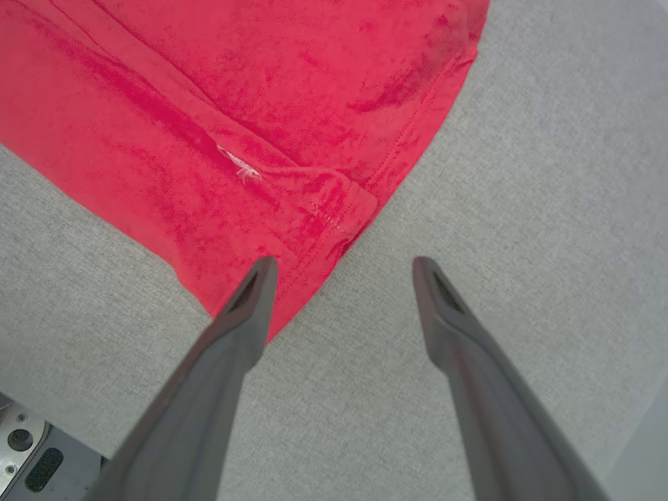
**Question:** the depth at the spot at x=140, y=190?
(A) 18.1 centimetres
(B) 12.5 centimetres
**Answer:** A

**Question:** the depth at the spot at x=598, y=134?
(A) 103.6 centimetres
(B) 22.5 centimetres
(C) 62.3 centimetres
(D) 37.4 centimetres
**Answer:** B

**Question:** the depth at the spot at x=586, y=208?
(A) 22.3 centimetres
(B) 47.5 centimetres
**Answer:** A

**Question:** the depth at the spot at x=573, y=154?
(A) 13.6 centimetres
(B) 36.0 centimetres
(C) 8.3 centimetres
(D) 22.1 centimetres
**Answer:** D

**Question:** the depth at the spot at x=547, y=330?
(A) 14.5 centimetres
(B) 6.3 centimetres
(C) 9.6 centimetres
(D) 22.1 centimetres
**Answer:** D

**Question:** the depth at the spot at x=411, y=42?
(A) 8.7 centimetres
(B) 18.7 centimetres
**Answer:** B

